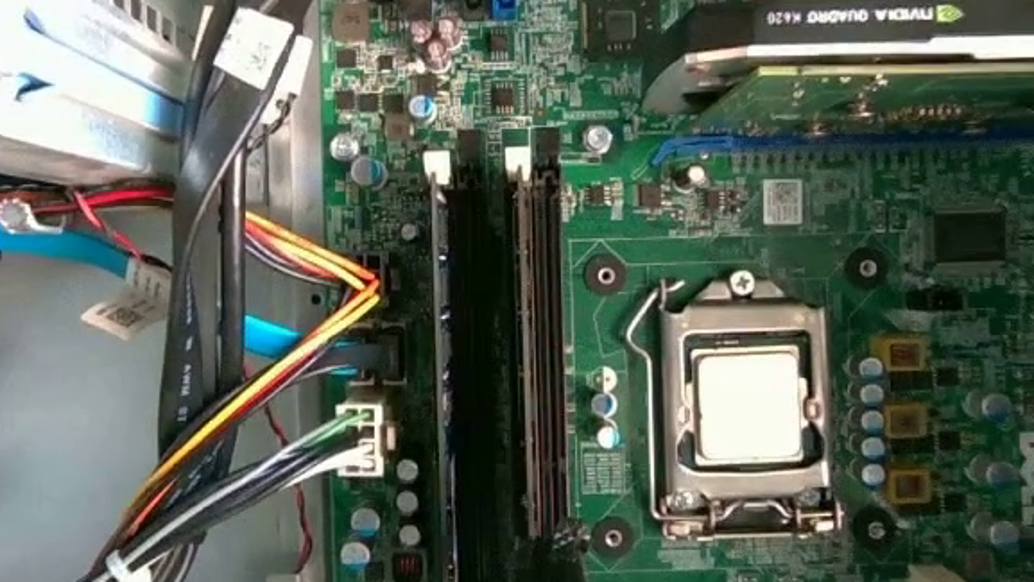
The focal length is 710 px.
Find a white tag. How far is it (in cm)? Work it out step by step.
Location: (257, 38)
Opposite edges: (237, 78), (266, 17)
Apparent size = √((266 - 237)² + (78 - 17)²) = 68 px
Actual size ≈ 1.3 cm
Distance from the camera = focal length · actual size / apparent size = 710 · 1.3 / 68 = 13.6 cm
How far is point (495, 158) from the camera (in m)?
0.20
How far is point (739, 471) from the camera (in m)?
0.19
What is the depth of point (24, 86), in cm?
10.5
